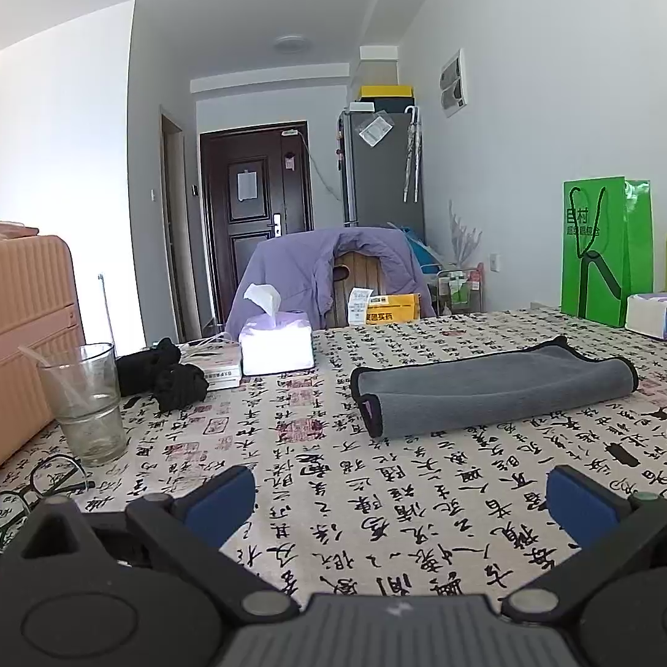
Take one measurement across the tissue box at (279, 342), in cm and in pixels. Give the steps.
Physical size ≈ 9.9 cm
Edges: (241, 346), (311, 339)
Apparent size = √((311 - 241)² + (346 - 339)²) = 70 px
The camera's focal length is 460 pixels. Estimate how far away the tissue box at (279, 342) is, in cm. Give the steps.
Distance = focal length · physical size / apparent size = 460 · 9.9 / 70 = 65.1 cm
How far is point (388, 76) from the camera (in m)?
3.530
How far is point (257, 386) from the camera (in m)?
0.583
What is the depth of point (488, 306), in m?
2.360
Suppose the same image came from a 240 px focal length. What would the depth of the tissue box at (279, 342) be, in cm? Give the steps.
Distance = focal length · physical size / apparent size = 240 · 9.9 / 70 = 33.9 cm
